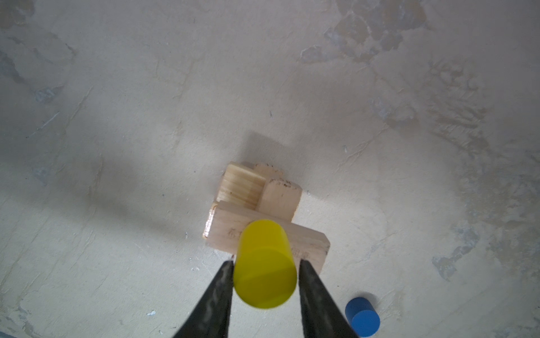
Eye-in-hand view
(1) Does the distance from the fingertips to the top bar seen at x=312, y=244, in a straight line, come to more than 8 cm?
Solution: no
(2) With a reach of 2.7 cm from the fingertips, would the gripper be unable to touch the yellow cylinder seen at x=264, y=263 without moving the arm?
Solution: no
